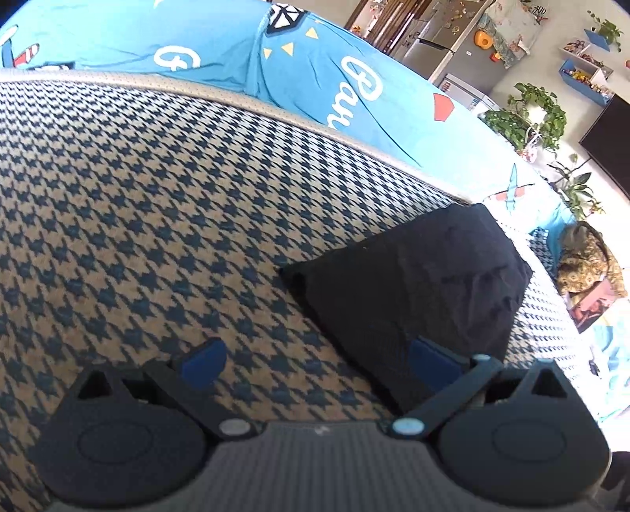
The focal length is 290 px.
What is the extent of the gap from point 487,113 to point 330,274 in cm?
189.3

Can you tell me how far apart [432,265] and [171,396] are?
0.963ft

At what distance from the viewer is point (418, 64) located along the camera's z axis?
6.396ft

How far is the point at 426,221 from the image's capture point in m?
0.349

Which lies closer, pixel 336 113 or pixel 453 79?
pixel 336 113

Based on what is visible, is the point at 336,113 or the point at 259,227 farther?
the point at 336,113

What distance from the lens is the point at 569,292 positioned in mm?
548

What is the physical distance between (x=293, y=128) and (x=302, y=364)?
34.0cm

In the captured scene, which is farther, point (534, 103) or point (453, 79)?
point (453, 79)

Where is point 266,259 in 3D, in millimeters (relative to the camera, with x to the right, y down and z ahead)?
(-44, -10, 231)

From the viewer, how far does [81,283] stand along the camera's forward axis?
143 millimetres

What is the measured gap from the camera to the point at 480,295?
331 mm

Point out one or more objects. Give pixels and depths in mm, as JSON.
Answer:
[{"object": "houndstooth-patterned sofa cover", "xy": [157, 220], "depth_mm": 201}, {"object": "folded black cloth garment", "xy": [417, 284], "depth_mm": 276}]

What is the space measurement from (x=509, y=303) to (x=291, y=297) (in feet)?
1.067

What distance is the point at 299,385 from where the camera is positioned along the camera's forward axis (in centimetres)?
17.7

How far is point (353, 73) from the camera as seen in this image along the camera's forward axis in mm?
390

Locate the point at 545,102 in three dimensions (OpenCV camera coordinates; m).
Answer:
(1.378, -1.038, 1.168)

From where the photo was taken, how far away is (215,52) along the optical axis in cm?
32.0
